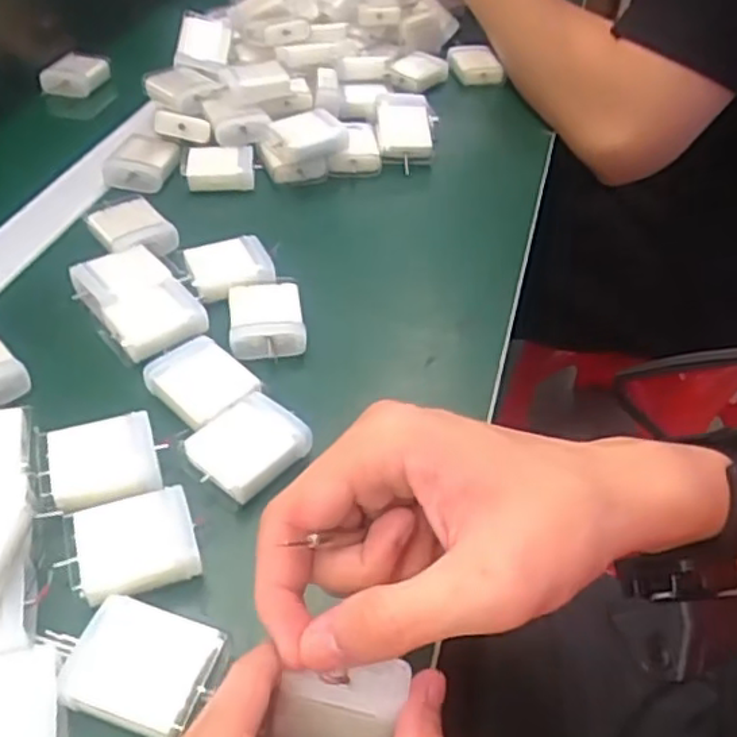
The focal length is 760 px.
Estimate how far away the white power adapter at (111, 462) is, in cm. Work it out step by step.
Edges: (48, 475), (156, 449)
Physical size ≈ 5.1 cm
Apparent size = √((156 - 48)² + (475 - 449)²) = 111 px
Distance = focal length · physical size / apparent size = 760 · 5.1 / 111 = 34.9 cm
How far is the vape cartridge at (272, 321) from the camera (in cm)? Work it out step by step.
Edges: (228, 331), (306, 331)
Physical size ≈ 4.5 cm
Apparent size = 306 - 228 = 78 px
Distance = focal length · physical size / apparent size = 760 · 4.5 / 78 = 43.8 cm
